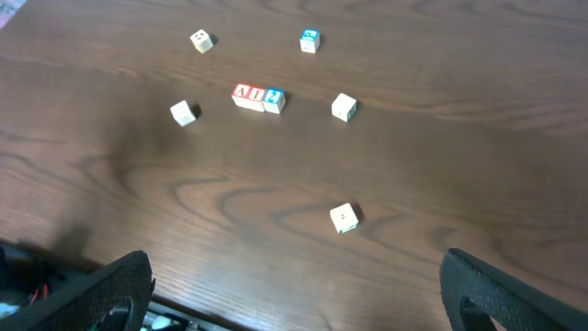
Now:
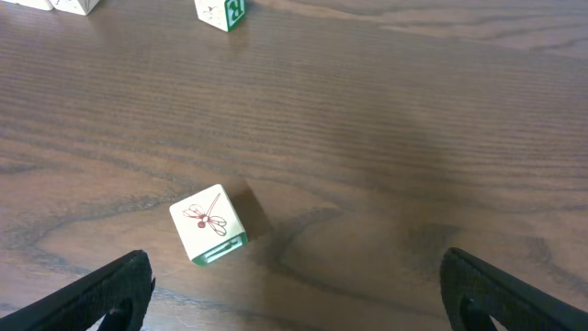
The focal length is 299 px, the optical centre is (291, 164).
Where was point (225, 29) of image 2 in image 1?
[346, 121]
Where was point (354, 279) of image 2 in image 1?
[402, 246]
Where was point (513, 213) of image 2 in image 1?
[486, 225]
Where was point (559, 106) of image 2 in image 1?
[534, 168]
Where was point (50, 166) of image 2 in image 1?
[277, 189]
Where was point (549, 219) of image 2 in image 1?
[506, 229]
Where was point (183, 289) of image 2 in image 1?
[333, 241]
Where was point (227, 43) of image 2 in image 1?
[347, 127]
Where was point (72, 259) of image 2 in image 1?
[291, 227]
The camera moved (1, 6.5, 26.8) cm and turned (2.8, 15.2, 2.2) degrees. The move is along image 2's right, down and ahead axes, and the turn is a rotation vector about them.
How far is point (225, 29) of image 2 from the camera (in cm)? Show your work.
Same point in image 1: (346, 121)
Lens distortion: small
With the camera's turn undone = (346, 121) rotated by (-2.8, -15.2, -2.2) degrees = (265, 136)
Shift in y = 136 - 29 = 107 px
Pixels from centre = 136 - 164 = -28 px
Depth = (focal length * move down - pixels from centre * move ahead) / shift = (299 * 6.5 - (-28) * 26.8) / 107 = (1943.5 - (-750.4)) / 107 = 2693.9 / 107 = 25.2 cm
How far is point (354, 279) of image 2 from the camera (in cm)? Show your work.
Same point in image 1: (402, 246)
Lens distortion: small
With the camera's turn undone = (402, 246) rotated by (-2.8, -15.2, -2.2) degrees = (322, 254)
Shift in x = 322 - 354 = -32 px
Pixels from centre = 322 - 291 = 31 px
Depth = (focal length * move right - pixels from centre * move ahead) / shift = (299 * 1 - 31 * 26.8) / (-32) = (299 - 830.8) / (-32) = -531.8 / (-32) = 16.6 cm
